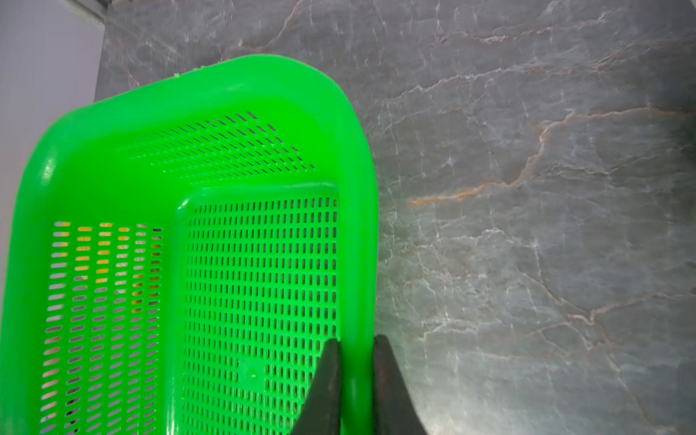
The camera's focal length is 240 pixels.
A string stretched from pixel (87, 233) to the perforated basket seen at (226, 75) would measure 182 mm.
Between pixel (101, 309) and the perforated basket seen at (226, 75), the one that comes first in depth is the perforated basket seen at (226, 75).
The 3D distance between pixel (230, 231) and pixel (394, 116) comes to 173 mm.
